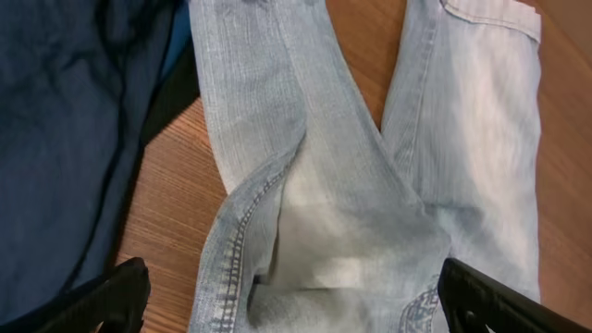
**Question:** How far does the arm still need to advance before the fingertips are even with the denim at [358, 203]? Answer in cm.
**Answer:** 12.6 centimeters

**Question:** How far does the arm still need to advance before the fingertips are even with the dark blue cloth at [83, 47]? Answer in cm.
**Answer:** 11.8 centimeters

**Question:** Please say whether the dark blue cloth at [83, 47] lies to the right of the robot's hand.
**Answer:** no

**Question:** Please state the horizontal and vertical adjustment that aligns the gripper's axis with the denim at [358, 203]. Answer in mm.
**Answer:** 48 millimeters to the right, 55 millimeters down

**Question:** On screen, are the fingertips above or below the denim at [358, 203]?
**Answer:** below

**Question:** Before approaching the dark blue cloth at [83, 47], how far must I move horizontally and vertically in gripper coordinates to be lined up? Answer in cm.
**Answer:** 12.5 centimeters to the left, 5.8 centimeters up

